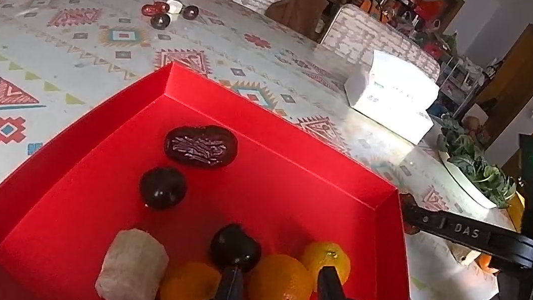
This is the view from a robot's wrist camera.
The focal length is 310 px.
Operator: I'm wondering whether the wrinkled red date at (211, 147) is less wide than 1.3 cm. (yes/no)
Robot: no
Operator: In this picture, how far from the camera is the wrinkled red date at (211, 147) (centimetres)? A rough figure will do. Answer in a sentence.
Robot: From the viewpoint of this photo, the wrinkled red date at (211, 147) is 20 cm away.
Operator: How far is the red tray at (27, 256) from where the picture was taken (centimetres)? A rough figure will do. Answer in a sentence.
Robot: The estimated depth of the red tray at (27, 256) from the camera is 12 cm.
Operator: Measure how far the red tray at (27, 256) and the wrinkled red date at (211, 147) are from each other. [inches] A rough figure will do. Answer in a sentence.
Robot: As the crow flies, the red tray at (27, 256) to the wrinkled red date at (211, 147) is 5 in.
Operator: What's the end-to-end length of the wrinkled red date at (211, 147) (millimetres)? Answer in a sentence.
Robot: At full length, the wrinkled red date at (211, 147) measures close to 51 mm.
